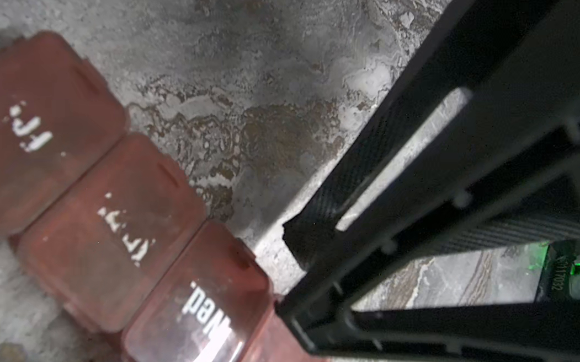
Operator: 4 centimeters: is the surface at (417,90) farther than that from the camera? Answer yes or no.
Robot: yes
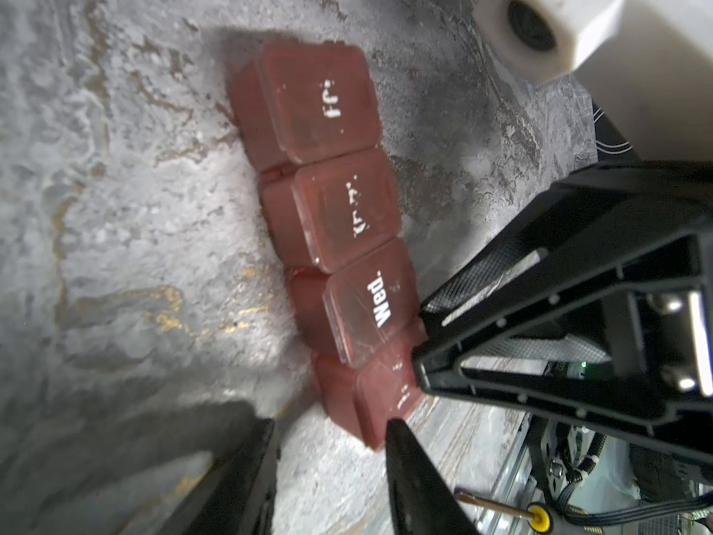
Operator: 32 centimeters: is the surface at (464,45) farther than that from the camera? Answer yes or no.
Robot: no
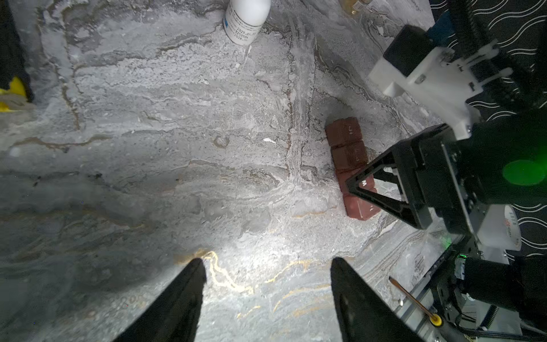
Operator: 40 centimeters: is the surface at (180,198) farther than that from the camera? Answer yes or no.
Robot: no
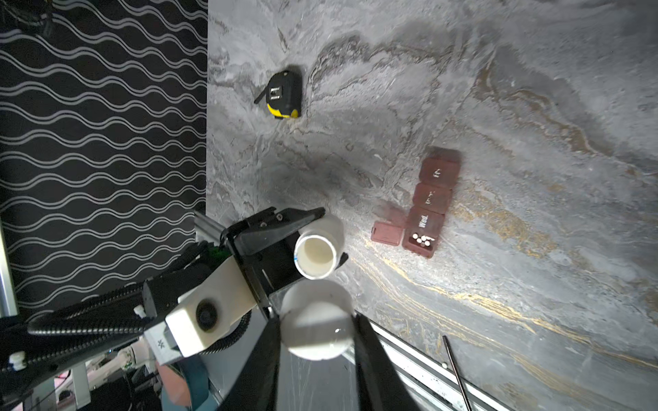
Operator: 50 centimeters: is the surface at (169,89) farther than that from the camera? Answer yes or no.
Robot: yes
